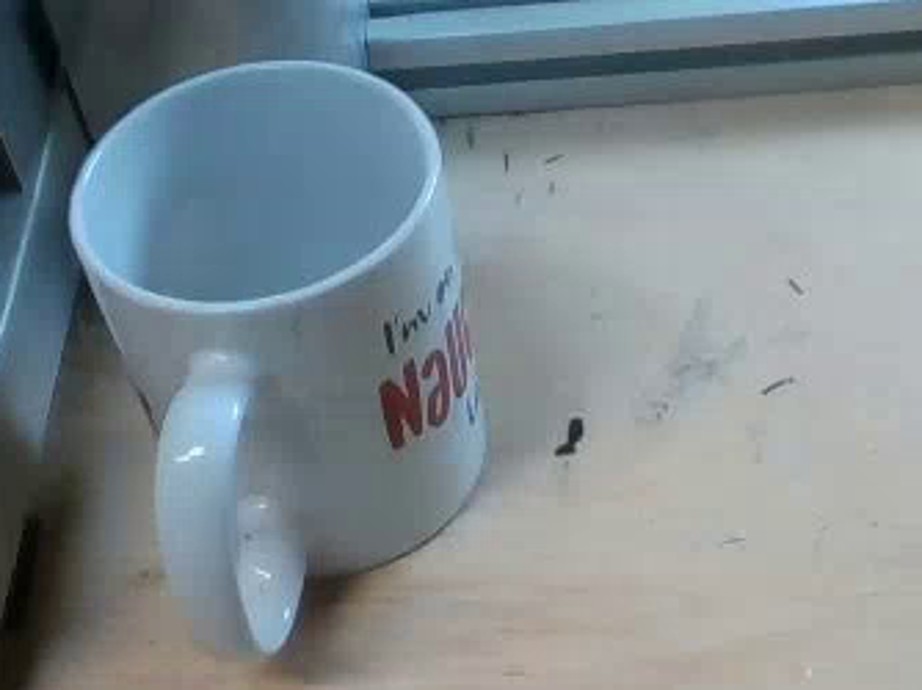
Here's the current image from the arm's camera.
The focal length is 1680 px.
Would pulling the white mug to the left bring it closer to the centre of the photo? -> no
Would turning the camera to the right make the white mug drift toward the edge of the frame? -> yes
